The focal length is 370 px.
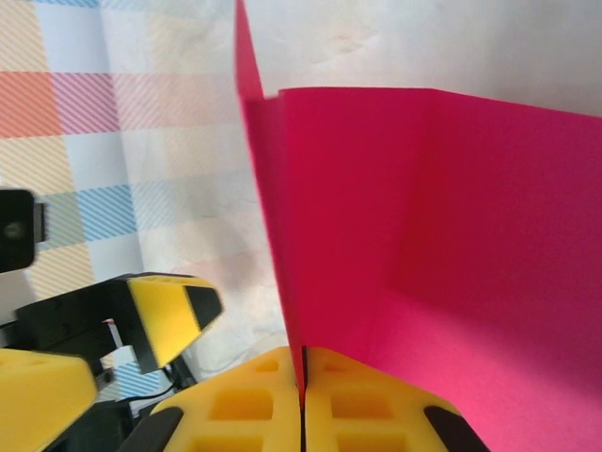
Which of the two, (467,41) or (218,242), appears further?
(218,242)

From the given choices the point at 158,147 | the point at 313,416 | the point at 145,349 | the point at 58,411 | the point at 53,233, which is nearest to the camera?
the point at 313,416

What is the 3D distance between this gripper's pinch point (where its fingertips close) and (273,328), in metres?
0.13

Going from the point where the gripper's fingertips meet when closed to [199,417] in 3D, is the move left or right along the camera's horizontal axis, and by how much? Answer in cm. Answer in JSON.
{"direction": "left", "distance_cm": 1.7}

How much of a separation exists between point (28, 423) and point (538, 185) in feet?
0.49

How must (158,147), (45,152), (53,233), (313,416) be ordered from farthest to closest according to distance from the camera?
(53,233)
(45,152)
(158,147)
(313,416)

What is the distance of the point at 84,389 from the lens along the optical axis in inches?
4.57

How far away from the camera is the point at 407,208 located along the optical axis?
0.11 meters

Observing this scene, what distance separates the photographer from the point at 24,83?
1.627ft

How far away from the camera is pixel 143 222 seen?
53.6cm

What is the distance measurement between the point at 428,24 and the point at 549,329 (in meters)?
0.08

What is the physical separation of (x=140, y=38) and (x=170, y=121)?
4.02 inches

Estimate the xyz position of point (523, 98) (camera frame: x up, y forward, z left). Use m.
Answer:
(0.029, 0.081, -0.051)

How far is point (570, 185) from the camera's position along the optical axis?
0.248ft

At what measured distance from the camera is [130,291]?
22.7cm

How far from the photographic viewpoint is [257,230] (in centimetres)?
21.3

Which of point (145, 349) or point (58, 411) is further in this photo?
point (145, 349)

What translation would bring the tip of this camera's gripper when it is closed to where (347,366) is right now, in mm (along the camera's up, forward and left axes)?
(6, -15, -9)

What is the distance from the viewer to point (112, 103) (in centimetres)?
55.3

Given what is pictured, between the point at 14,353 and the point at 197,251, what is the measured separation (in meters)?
0.21

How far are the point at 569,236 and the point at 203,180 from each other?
0.779ft

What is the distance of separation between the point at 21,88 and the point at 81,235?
0.731 feet

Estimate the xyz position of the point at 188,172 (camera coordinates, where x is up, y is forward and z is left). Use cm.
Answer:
(4.5, 30.3, 8.9)

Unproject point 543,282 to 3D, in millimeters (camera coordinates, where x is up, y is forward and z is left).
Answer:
(-13, 83, -56)

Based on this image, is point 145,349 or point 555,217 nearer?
point 555,217

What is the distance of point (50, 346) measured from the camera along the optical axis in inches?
7.51

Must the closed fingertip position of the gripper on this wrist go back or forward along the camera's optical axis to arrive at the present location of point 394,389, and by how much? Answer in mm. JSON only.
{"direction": "back", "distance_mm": 25}
